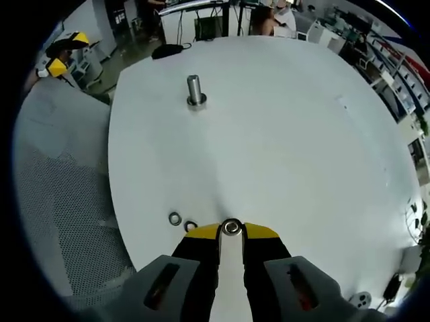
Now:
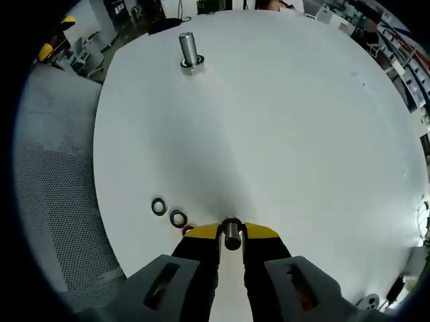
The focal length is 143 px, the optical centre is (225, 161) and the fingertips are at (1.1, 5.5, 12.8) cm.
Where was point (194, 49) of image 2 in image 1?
[199, 89]
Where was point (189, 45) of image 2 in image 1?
[195, 87]
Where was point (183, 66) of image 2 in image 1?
[188, 103]
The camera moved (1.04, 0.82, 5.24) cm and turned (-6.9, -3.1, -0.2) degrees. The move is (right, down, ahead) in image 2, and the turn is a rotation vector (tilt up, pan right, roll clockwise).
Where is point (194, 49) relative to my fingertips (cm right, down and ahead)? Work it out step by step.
Same point in image 1: (199, 89)
Lens distortion: too large to triangulate
Depth by eye ≈ 14.3 cm
Right of the camera ≈ -4.2 cm
Down from the camera ≈ -15.0 cm
Offset = (right, down, depth) − fingertips = (-4.2, -15.0, 14.3) − (1.1, 5.5, 12.8) = (-5.3, -20.5, 1.5) cm
Is that point where the fingertips would close? no
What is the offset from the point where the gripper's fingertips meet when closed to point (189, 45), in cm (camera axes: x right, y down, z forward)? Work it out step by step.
Same point in image 1: (195, 87)
Lens distortion: too large to triangulate
Depth by eye ≈ 13.3 cm
Right of the camera ≈ -4.6 cm
Down from the camera ≈ -15.0 cm
Offset = (right, down, depth) − fingertips = (-4.6, -15.0, 13.3) − (1.1, 5.5, 12.8) = (-5.7, -20.5, 0.5) cm
Is that point where the fingertips would close? no
